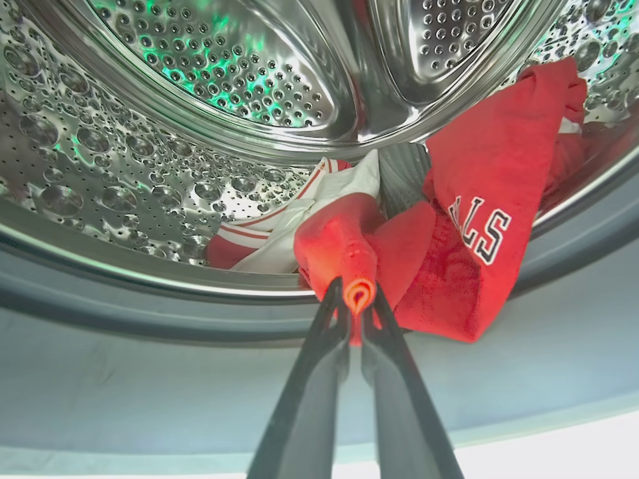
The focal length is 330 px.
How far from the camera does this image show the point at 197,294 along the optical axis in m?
0.187

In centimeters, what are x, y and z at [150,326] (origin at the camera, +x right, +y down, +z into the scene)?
(-8.4, 4.4, 16.9)

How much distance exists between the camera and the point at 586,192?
13.0cm

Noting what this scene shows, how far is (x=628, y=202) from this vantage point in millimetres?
113

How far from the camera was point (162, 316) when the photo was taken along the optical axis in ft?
0.572

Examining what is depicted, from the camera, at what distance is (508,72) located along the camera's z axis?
31.6cm

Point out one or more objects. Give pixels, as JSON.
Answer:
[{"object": "grey rubber ring", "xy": [633, 253]}, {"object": "dimpled steel drum", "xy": [133, 166]}]

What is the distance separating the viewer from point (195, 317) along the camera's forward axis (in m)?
0.180

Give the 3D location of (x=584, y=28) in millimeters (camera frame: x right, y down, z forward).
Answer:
(220, -179, 245)

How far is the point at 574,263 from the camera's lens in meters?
0.129

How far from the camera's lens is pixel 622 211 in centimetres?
11.5
